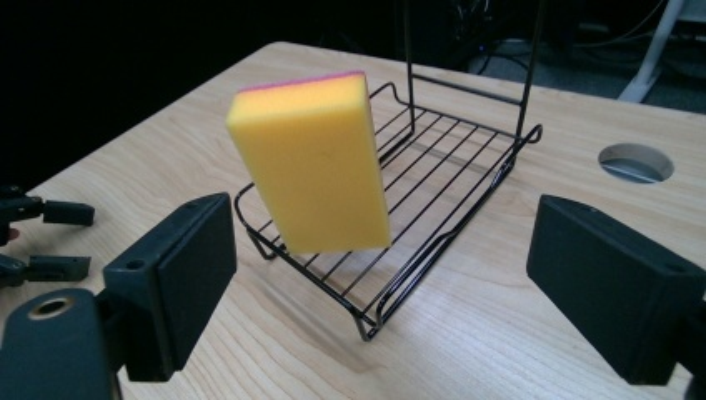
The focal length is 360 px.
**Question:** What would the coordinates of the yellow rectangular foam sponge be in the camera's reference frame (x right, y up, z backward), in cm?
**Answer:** (-2.4, 3.7, -16.9)

